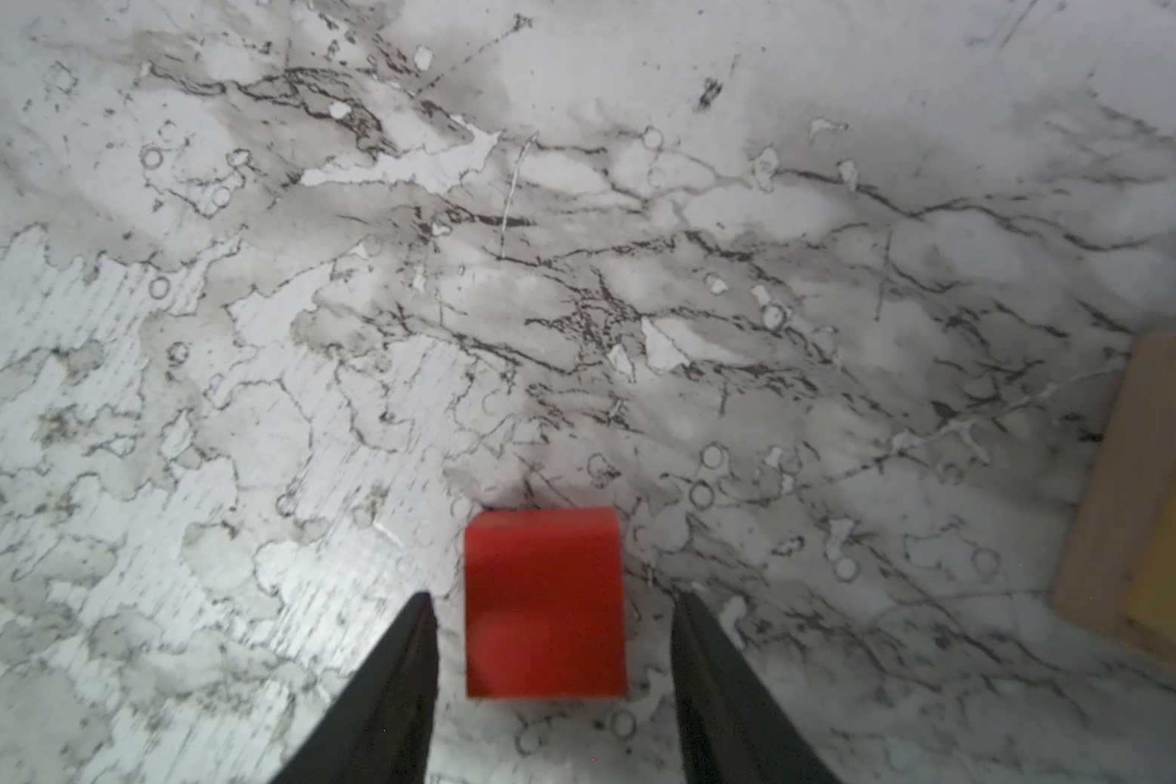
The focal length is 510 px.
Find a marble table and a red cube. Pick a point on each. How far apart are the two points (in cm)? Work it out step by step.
Marble table: pixel (560, 176), depth ≈ 11.9 cm
Red cube: pixel (543, 606), depth ≈ 9.1 cm
Gap in the image plane ≈ 8.1 cm
Depth gap = 11.9 - 9.1 = 2.8 cm
Total distance = √(gap in the image plane² + depth gap²) = √(8.1² + 2.8²) = 8.6 cm
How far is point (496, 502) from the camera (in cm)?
11.2
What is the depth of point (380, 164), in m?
0.12
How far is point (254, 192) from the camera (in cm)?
12.2
